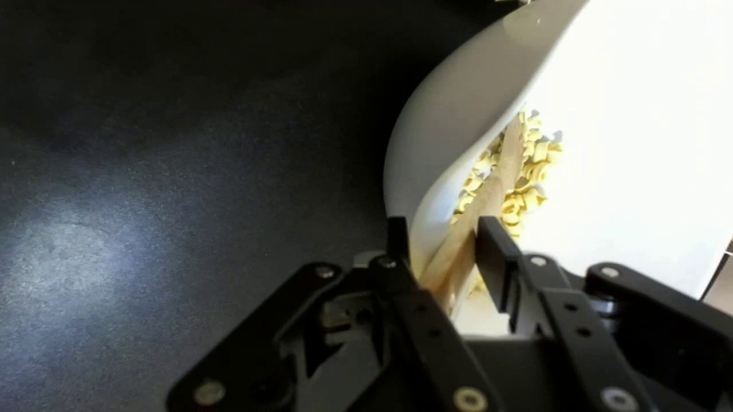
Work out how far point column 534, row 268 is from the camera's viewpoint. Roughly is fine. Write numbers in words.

Five inches.

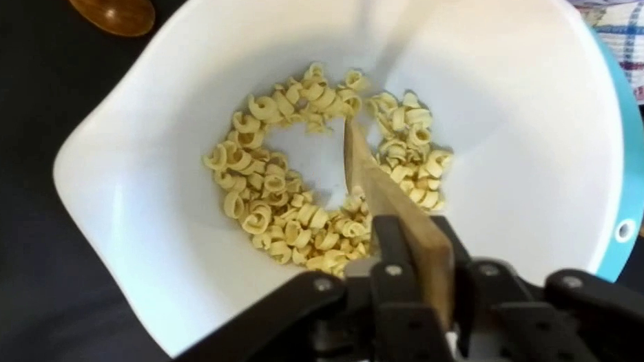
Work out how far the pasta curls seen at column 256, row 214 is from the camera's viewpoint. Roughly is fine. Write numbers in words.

Sixteen inches.

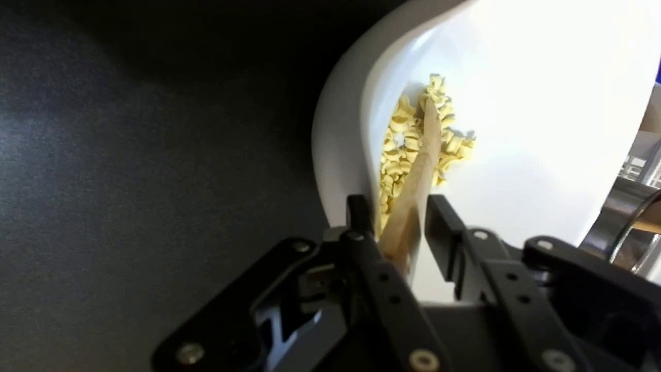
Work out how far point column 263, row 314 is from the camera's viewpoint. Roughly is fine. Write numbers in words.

Four inches.

